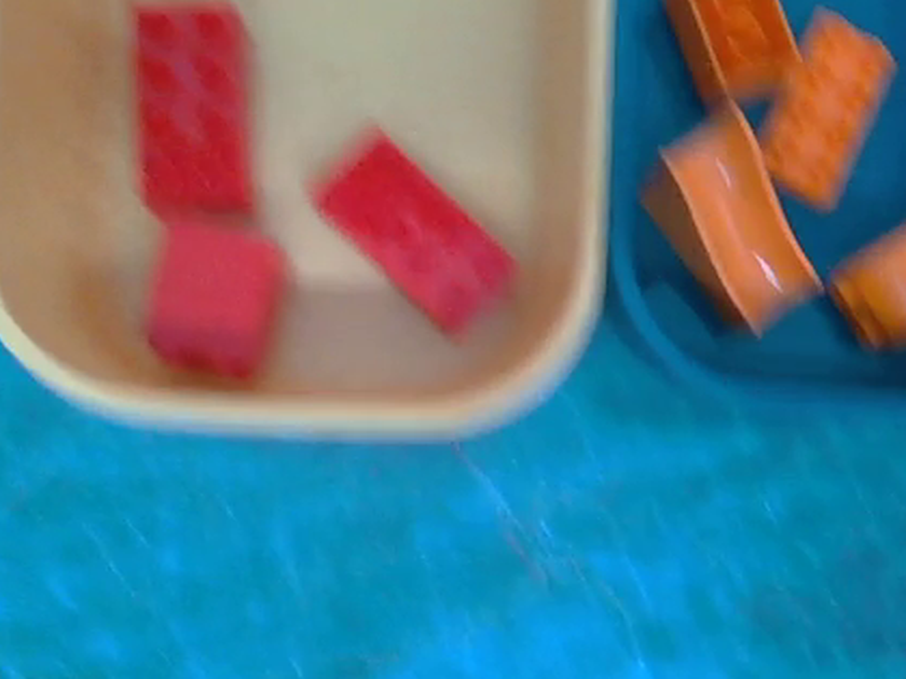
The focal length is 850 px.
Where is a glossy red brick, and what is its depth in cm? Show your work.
Location: (193, 59)
Edge pixels: (139, 109), (249, 105)
Apparent size = sqrt((249 - 139)**2 + (109 - 105)**2) = 110 px
Actual size ~ 3.2 cm
Depth = focal length * actual size / apparent size = 850 * 3.2 / 110 = 24.7 cm
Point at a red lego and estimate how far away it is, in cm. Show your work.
Location: (380, 199)
Edge pixels: (343, 165), (486, 303)
Apparent size = sqrt((486 - 343)**2 + (303 - 165)**2) = 199 px
Actual size ~ 6.2 cm
Depth = focal length * actual size / apparent size = 850 * 6.2 / 199 = 26.5 cm
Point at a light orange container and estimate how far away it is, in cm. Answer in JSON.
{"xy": [462, 37], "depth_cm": 29.4}
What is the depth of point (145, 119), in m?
0.26
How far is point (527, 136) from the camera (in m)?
0.30
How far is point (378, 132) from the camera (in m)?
0.27
